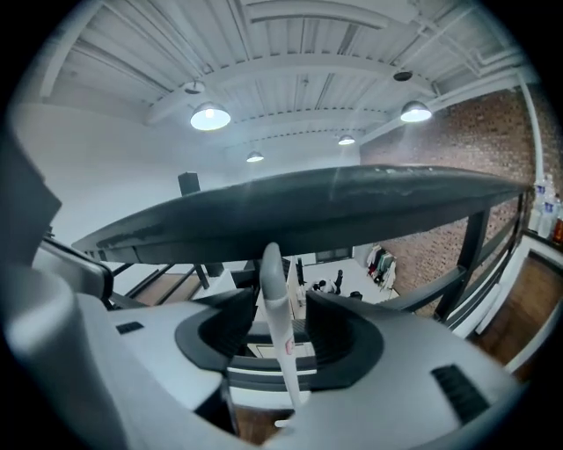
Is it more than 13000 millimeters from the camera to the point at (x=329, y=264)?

No.

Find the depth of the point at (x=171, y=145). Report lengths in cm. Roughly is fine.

Around 237 centimeters.

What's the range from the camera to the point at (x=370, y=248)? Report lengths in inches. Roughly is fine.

Around 201 inches.

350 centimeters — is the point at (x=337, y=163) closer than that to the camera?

No.

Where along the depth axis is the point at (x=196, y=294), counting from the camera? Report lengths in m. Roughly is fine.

Around 1.23 meters.

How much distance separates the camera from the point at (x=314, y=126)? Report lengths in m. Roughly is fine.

Around 4.25 meters.

